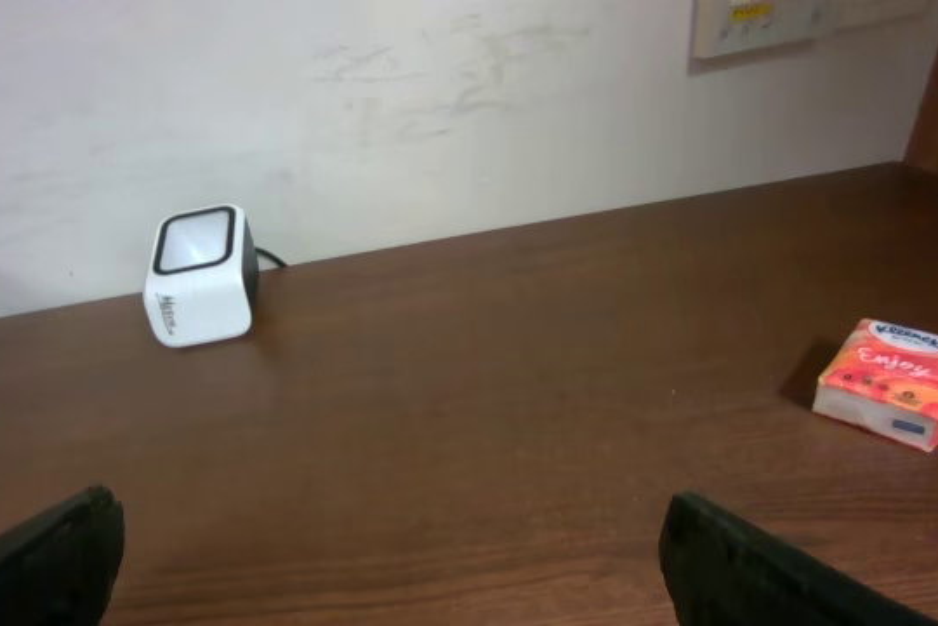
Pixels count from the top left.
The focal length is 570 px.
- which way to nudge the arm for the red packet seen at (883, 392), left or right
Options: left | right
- right
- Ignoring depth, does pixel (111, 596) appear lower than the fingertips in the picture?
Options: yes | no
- yes
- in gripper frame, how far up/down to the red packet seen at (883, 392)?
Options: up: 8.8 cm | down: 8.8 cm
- down: 8.8 cm
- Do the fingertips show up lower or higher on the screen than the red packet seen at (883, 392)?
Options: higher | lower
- lower
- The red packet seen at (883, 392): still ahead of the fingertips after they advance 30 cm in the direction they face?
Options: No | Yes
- No
